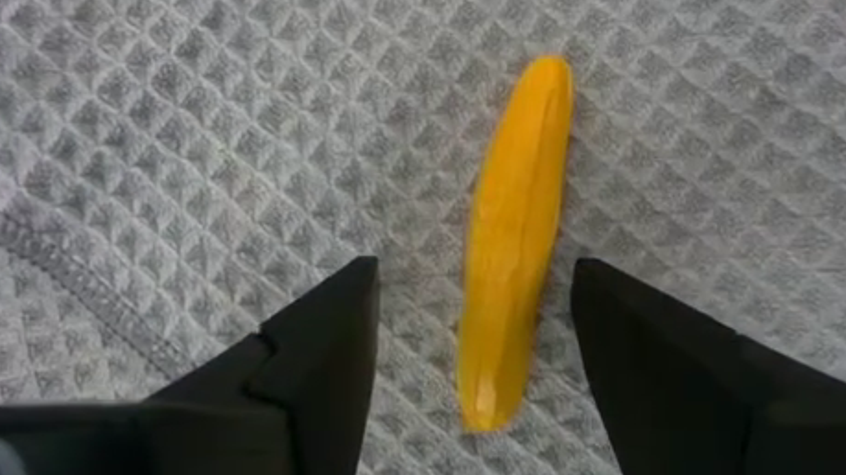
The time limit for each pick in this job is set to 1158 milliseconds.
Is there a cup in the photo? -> No, there is no cup in the photo.
Need the long yellow toy fruit near <511, 242>'s length. Reply in plain English. -> close to 6.8 cm
What would you say the width of the long yellow toy fruit near <511, 242> is? Reply in plain English. -> About 1.5 cm, judging by the image.
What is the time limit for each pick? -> The time limit for each pick is 1158 milliseconds.
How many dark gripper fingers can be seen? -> Two dark gripper fingers can be seen.
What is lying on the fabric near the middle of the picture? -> It is a long, slim yellow-orange object that looks like a toy banana.
